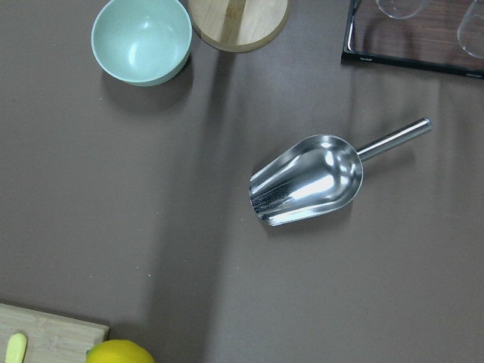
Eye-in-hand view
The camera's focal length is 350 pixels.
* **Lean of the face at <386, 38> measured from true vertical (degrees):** 90
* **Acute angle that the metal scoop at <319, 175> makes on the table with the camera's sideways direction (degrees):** 18
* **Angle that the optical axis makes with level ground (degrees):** 81
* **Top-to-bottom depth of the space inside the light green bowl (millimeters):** 47
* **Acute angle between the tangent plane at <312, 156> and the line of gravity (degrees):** 68
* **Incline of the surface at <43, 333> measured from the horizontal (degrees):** 1
